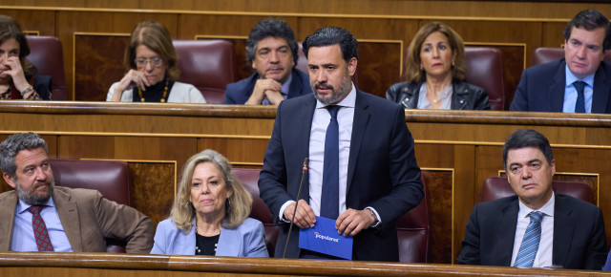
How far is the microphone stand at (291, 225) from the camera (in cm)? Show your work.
Edges: (307, 157), (285, 258)
Physical size ≈ 34.4 cm
Size in pixels = sqrt((307 - 285)^2 + (258 - 157)^2) = 103 px
Focal length ≈ 4360 px
Depth = focal length * physical size / size in pixels = 4360 * 34.4 / 103 = 1456.2 cm
